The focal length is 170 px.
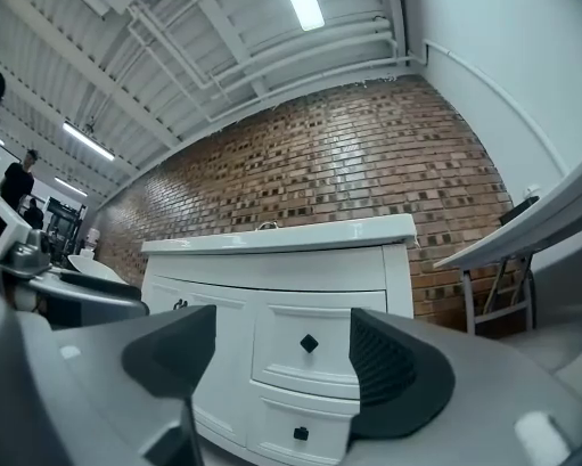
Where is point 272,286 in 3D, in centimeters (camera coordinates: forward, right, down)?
(40.4, -4.3, 12.9)

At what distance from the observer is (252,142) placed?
57.80 inches

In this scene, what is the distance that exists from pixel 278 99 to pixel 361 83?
88.4 cm

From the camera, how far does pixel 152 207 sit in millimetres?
2013

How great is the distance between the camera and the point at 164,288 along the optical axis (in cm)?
55.7

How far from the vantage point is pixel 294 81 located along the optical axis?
1.597m

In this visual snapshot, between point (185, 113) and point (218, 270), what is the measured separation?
2901 mm

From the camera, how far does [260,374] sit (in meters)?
0.333

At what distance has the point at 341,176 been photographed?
0.970m

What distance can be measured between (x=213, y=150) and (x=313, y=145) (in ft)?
4.155

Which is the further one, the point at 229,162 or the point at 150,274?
the point at 229,162

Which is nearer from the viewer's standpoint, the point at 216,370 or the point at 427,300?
the point at 216,370

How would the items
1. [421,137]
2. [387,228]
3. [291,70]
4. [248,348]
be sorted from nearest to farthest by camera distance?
[387,228] < [248,348] < [421,137] < [291,70]

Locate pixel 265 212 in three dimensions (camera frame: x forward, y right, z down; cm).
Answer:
(109.8, -16.2, -13.3)

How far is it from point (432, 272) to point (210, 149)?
2.295 m

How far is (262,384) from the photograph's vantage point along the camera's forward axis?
1.055ft

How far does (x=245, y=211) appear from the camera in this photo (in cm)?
118.1

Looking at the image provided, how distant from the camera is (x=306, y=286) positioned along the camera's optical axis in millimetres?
373

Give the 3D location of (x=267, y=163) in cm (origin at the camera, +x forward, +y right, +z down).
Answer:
(127.1, -18.4, -54.5)

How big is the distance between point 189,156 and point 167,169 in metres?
0.626

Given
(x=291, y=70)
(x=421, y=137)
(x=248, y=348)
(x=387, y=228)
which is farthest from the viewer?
(x=291, y=70)

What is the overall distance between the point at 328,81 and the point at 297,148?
1005 millimetres

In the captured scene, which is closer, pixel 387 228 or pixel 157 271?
pixel 387 228
